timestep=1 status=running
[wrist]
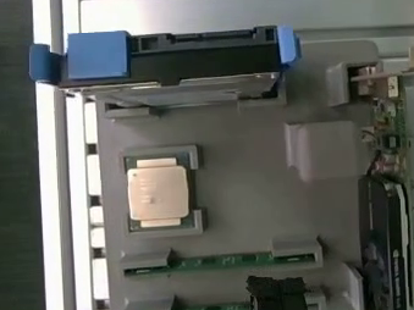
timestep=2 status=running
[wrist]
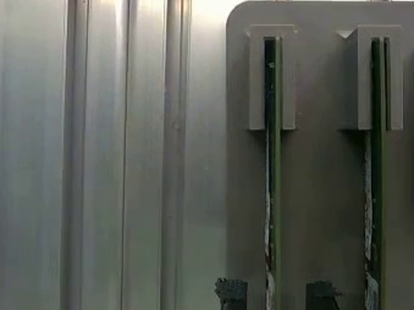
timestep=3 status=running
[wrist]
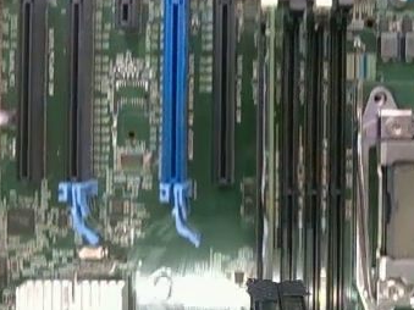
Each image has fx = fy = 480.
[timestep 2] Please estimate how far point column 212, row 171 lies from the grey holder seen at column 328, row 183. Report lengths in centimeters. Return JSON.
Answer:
{"answer_cm": 4.5}
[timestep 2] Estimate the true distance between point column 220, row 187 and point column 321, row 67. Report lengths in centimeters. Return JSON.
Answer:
{"answer_cm": 6.0}
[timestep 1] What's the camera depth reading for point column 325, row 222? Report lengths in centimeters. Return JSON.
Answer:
{"answer_cm": 36.1}
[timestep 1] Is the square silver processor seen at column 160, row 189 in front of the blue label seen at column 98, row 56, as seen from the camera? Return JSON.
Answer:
{"answer": false}
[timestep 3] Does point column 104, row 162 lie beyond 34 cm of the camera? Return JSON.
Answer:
{"answer": false}
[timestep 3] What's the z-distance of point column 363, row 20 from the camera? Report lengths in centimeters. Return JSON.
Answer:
{"answer_cm": 19.9}
